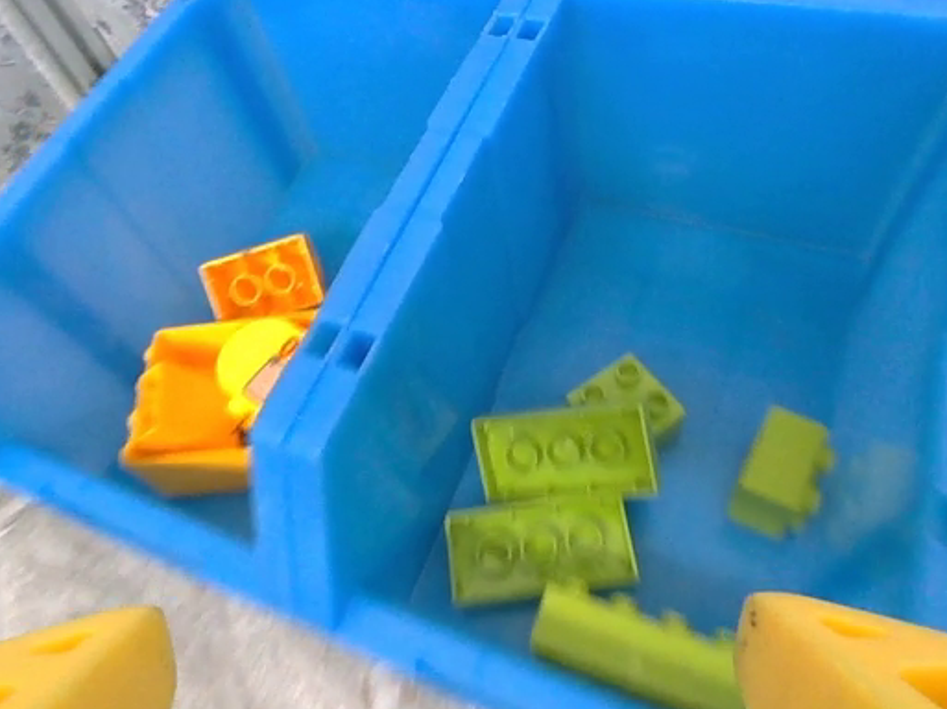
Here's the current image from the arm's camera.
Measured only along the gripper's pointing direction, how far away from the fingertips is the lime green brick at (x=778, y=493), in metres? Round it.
roughly 0.12 m

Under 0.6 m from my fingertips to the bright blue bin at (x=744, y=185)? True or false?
true

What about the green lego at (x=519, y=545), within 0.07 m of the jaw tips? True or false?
false

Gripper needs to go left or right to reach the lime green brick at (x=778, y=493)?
right

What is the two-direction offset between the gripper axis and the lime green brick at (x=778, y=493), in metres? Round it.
right by 0.11 m; down by 0.07 m

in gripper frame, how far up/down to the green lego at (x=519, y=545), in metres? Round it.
down by 0.09 m

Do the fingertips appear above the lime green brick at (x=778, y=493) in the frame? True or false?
false

